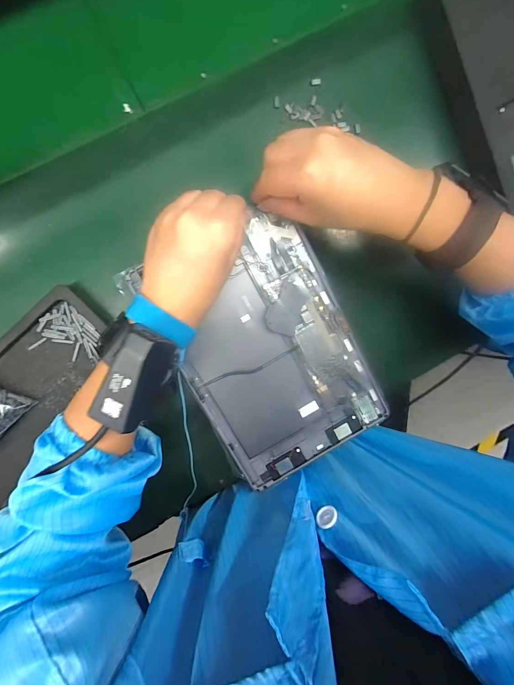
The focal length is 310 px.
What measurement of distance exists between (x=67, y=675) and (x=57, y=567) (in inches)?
2.55

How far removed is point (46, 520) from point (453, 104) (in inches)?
20.45

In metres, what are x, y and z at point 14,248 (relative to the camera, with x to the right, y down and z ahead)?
(-0.240, -0.093, 0.305)

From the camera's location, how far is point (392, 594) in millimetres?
189

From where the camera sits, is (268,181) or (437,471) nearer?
(268,181)

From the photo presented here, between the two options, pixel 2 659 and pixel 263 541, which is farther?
pixel 263 541

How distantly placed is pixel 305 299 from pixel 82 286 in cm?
22.9

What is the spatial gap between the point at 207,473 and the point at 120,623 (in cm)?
16.6

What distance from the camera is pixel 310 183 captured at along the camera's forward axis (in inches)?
8.57

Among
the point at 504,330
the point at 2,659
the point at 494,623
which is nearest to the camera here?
the point at 494,623

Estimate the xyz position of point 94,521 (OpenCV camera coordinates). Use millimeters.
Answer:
(-119, 131, 225)

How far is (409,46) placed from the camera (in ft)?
1.066

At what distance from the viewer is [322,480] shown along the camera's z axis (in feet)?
1.012

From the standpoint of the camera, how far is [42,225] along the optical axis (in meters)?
0.306

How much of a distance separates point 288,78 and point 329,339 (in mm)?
274

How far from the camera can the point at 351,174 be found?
0.714 ft

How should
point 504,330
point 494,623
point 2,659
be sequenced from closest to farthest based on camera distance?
point 494,623
point 2,659
point 504,330

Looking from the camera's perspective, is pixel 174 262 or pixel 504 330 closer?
pixel 174 262

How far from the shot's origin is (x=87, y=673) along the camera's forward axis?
173mm

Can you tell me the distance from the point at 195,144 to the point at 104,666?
16.47 inches

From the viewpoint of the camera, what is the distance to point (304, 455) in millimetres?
325

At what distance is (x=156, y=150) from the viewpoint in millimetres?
311

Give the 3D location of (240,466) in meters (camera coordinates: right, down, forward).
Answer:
(-0.017, 0.127, 0.315)
